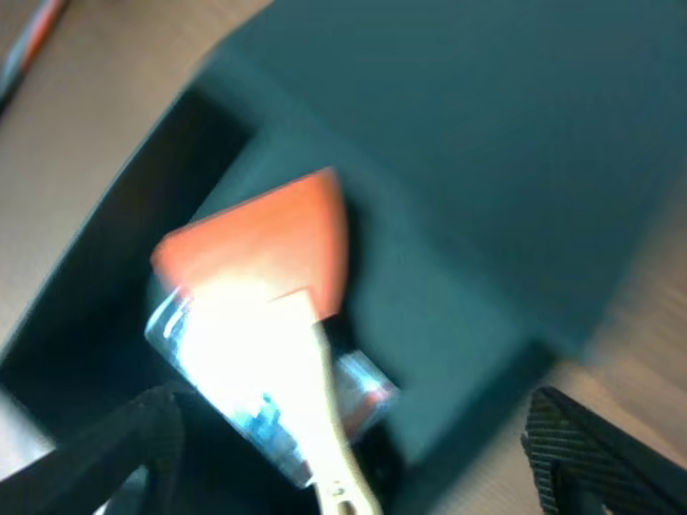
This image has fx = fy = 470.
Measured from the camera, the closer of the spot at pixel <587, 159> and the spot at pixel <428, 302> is the spot at pixel <587, 159>.
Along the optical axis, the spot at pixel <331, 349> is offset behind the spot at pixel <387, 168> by 0.07 m.
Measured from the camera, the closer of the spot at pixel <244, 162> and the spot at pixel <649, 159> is the spot at pixel <649, 159>.
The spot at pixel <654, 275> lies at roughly 0.25 m from the camera.
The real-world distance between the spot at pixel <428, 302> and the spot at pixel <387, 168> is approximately 0.09 m.
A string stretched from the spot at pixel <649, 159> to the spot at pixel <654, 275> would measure 0.06 m.
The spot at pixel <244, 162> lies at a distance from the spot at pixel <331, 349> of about 0.13 m.
